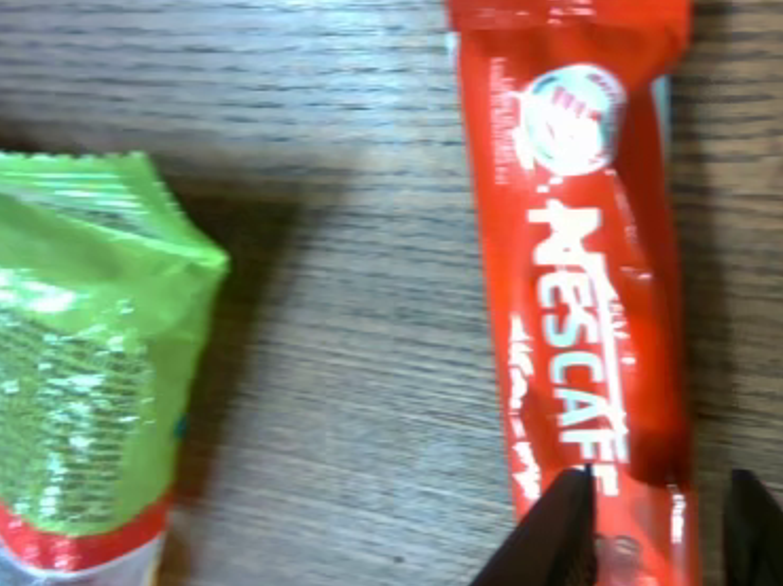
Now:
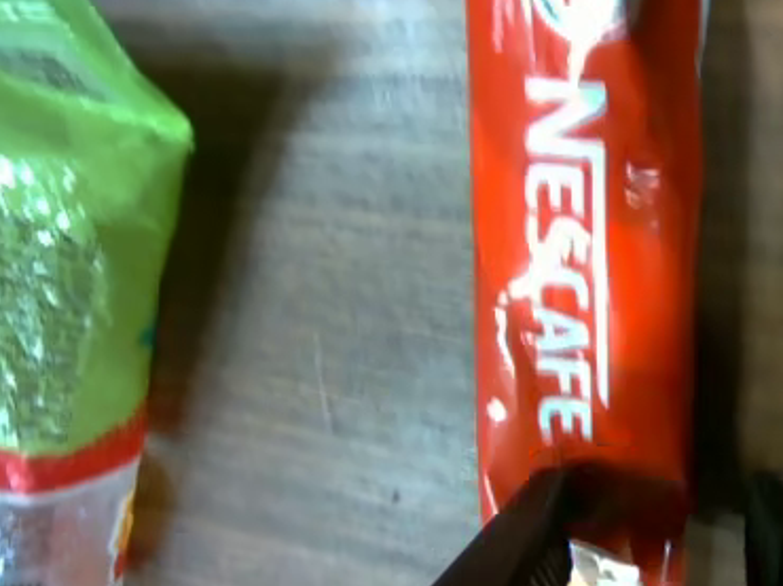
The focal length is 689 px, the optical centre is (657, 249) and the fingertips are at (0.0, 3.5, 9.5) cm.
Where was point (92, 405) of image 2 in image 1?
[131, 489]
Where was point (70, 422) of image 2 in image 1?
[113, 505]
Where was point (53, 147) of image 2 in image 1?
[107, 278]
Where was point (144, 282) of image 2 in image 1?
[180, 384]
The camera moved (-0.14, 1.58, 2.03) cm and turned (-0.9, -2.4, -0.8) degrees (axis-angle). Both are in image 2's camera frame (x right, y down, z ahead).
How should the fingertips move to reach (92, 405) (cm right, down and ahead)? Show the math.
Match in image 1: (131, 489)
Lens distortion: small
Corrected for the turn = (131, 489) rotated by (0.9, 2.4, 0.8) degrees = (175, 463)
Parallax in x = 175 − 92 = 83 px
Pixels from centre = 175 − 657 = -482 px
Depth = (focal length × move right − pixels from centre × move ahead) ÷ parallax = (689 × (-0.14) − (-482) × 2.03) ÷ 83 = (-96.46 − (-978.46)) ÷ 83 = 882 ÷ 83 = 10.6 cm
Right of the camera = (x − centre x) × depth ÷ focal length = (92 − 657) × 10.6 ÷ 689 = -8.7 cm
Down from the camera = (y − centre y) × depth ÷ focal length = (405 − 249) × 10.6 ÷ 689 = 2.4 cm
Offset = (right, down, depth) − fingertips = (-8.7, 2.4, 10.6) − (0.0, 3.5, 9.5) = (-8.7, -1.1, 1.1) cm
Between the fingers? no
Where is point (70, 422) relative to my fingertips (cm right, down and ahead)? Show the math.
Match in image 1: (113, 505)
Lens distortion: small
Corrected for the turn = (113, 505) rotated by (0.9, 2.4, 0.8) degrees = (158, 478)
Parallax in x = 158 − 70 = 88 px
Pixels from centre = 158 − 657 = -499 px
Depth = (focal length × move right − pixels from centre × move ahead) ÷ parallax = (689 × (-0.14) − (-499) × 2.03) ÷ 88 = (-96.46 − (-1012.97)) ÷ 88 = 916.51 ÷ 88 = 10.4 cm
Right of the camera = (x − centre x) × depth ÷ focal length = (70 − 657) × 10.4 ÷ 689 = -8.9 cm
Down from the camera = (y − centre y) × depth ÷ focal length = (422 − 249) × 10.4 ÷ 689 = 2.6 cm
Offset = (right, down, depth) − fingertips = (-8.9, 2.6, 10.4) − (0.0, 3.5, 9.5) = (-8.9, -0.9, 0.9) cm
Between the fingers? no
